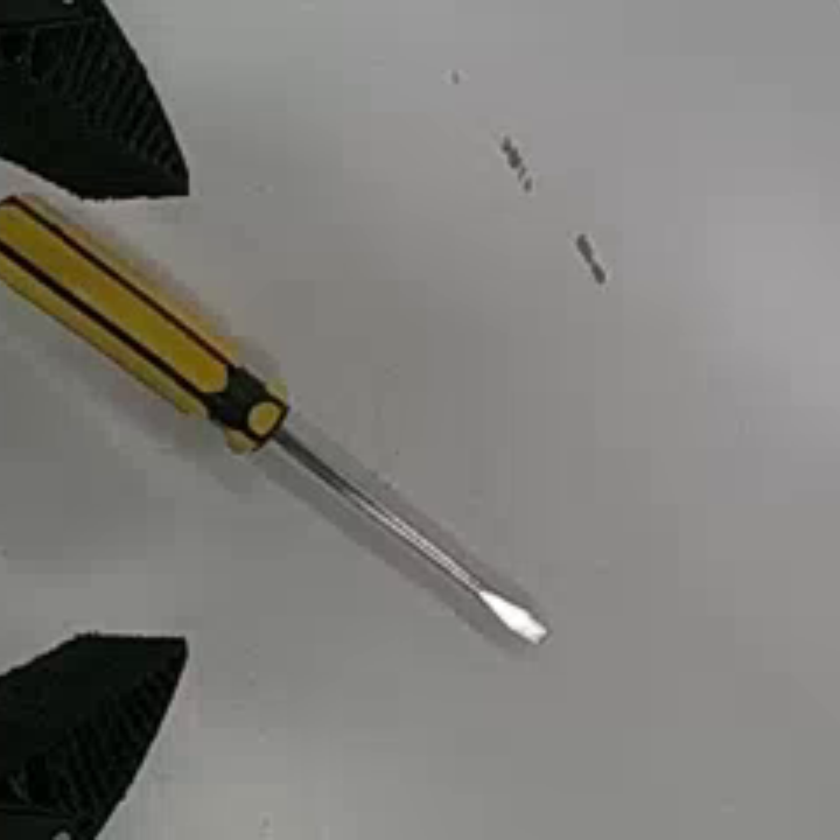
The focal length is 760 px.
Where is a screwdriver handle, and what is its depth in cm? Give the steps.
Position in the image: (40, 253)
Edges: (109, 354), (156, 289)
Apparent size = √((156 − 109)² + (354 − 289)²) = 80 px
True size ≈ 1.9 cm
Distance from the camera = focal length × true size / apparent size = 760 × 1.9 / 80 = 18.1 cm
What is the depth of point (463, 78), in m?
0.217
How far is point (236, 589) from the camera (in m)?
0.203
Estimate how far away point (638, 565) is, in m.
0.247
